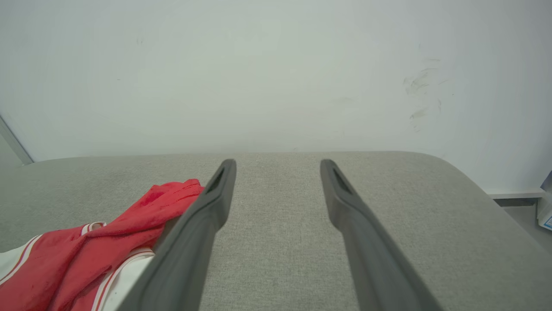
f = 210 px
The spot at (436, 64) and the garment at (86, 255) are 75.3 cm apart.
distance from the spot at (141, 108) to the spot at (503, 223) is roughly 85.5 cm
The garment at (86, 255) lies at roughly 20.4 cm from the camera.
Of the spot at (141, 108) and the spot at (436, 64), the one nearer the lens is the spot at (436, 64).
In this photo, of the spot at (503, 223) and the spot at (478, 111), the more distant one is the spot at (478, 111).
